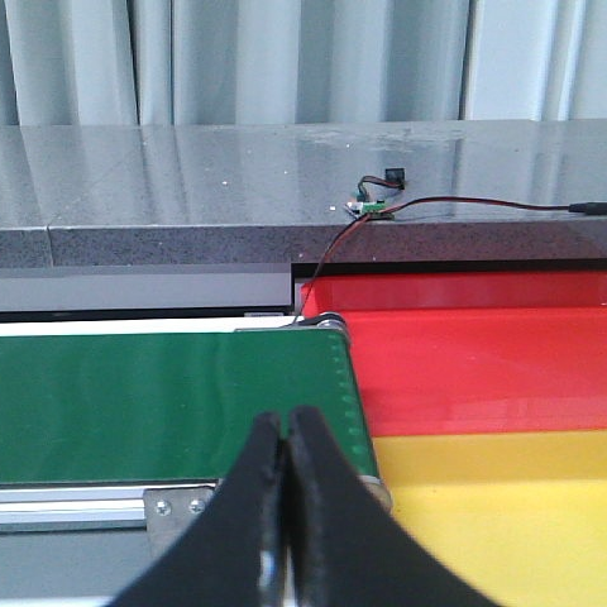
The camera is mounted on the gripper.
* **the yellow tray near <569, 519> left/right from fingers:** 161 millimeters right
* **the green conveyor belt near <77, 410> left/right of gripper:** left
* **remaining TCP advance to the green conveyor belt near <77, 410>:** 202 millimeters
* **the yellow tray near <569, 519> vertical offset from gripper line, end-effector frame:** 178 millimeters down
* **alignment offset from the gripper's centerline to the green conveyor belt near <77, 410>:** 117 millimeters left / 114 millimeters down
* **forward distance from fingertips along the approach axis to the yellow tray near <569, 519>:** 193 millimeters
